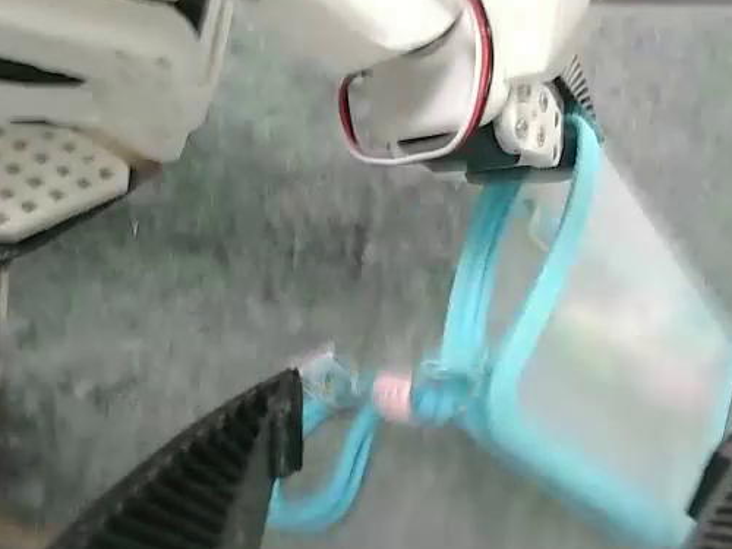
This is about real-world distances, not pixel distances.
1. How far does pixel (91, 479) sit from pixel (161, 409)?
3.5 centimetres
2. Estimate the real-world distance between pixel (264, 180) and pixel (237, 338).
7.1 centimetres
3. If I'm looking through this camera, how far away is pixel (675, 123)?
38.5 centimetres
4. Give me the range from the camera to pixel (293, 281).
29.2 centimetres
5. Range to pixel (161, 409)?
26.5 centimetres
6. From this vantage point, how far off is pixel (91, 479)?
25.4 centimetres
